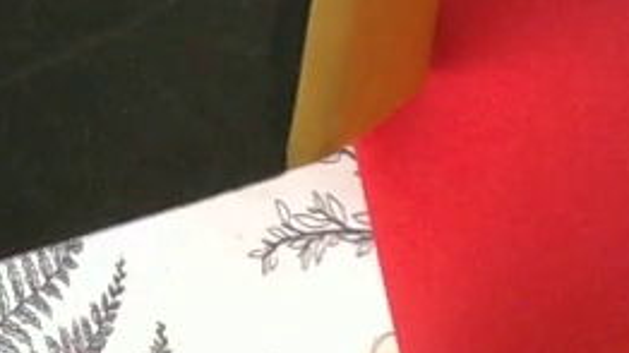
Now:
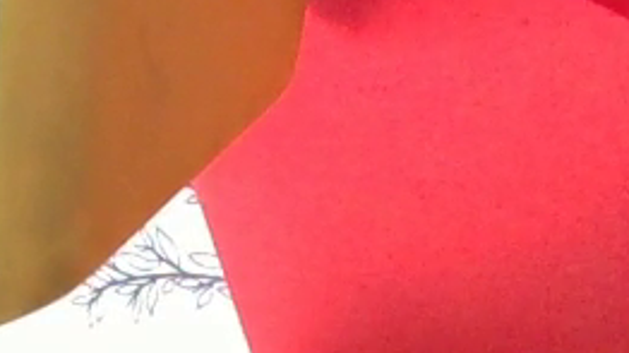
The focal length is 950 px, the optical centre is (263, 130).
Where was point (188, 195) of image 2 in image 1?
[351, 166]
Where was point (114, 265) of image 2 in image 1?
[287, 226]
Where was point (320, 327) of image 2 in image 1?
[461, 265]
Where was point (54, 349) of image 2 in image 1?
[229, 294]
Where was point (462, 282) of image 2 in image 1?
[574, 227]
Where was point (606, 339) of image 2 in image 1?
out of view
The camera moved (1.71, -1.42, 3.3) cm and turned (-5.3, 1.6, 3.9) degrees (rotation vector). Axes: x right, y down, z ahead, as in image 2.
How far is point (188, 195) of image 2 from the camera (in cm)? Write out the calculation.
Match in image 1: (351, 166)
Lens distortion: small
Corrected for the turn = (351, 166) rotated by (5.3, -1.6, -3.9) degrees = (324, 73)
Shift in x = 324 - 188 = 136 px
Pixels from centre = 324 - 263 = 61 px
Depth = (focal length · move right - pixels from centre · move ahead) / shift = (950 · 1.71 - 61 · 3.3) / 136 = (1624.5 - 201.3) / 136 = 1423.2 / 136 = 10.5 cm
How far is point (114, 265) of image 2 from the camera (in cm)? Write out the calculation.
Match in image 1: (287, 226)
Lens distortion: small
Corrected for the turn = (287, 226) rotated by (5.3, -1.6, -3.9) degrees = (264, 137)
Shift in x = 264 - 114 = 150 px
Pixels from centre = 264 - 263 = 1 px
Depth = (focal length · move right - pixels from centre · move ahead) / shift = (950 · 1.71 - 1 · 3.3) / 150 = (1624.5 - 3.3) / 150 = 1621.2 / 150 = 10.8 cm
